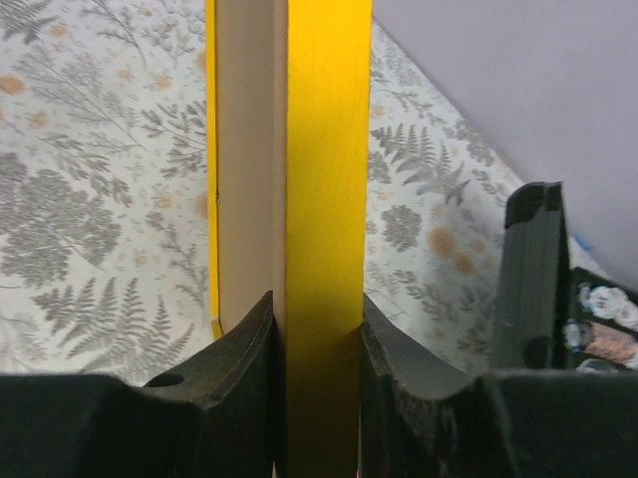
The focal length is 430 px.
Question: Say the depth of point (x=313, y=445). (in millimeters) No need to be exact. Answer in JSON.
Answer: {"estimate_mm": 108}

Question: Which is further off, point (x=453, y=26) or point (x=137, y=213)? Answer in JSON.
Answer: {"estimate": "point (x=453, y=26)"}

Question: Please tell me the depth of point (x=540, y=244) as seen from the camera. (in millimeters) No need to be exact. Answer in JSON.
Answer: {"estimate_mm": 377}

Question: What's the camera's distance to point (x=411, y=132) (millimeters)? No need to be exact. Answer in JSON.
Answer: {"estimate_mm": 588}

